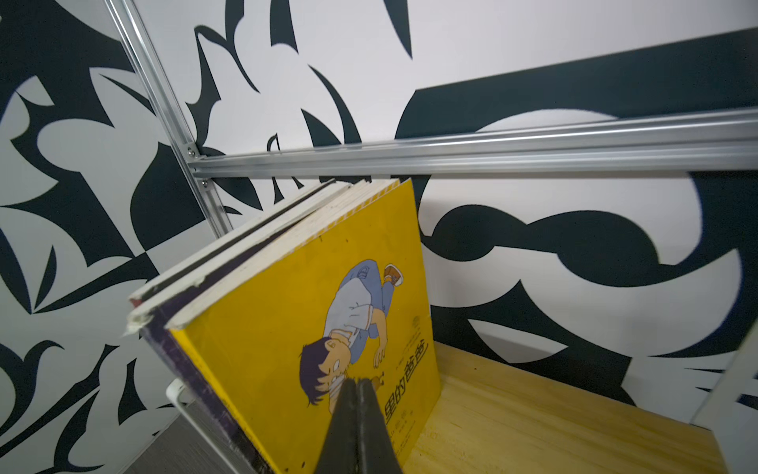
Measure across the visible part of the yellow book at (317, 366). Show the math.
Real span ≈ 14.7 cm
Edge pixels: (239, 424), (425, 287)
Span in pixels = √((425 - 239)² + (424 - 287)²) = 231 px
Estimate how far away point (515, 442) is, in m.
0.22
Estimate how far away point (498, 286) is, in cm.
34.4
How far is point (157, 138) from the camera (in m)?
0.50
